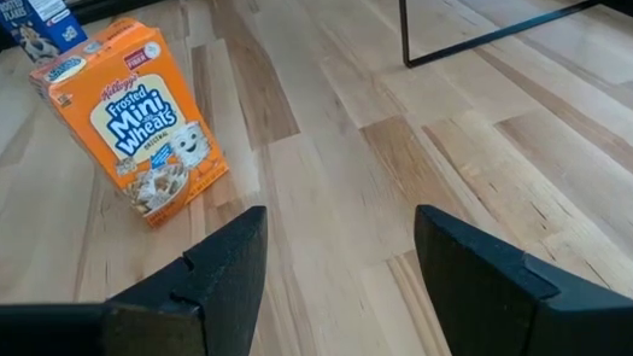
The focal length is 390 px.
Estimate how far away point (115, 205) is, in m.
0.313
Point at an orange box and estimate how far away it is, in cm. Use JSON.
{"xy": [112, 86], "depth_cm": 22.9}
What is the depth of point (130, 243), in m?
0.281
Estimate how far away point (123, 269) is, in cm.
26.5
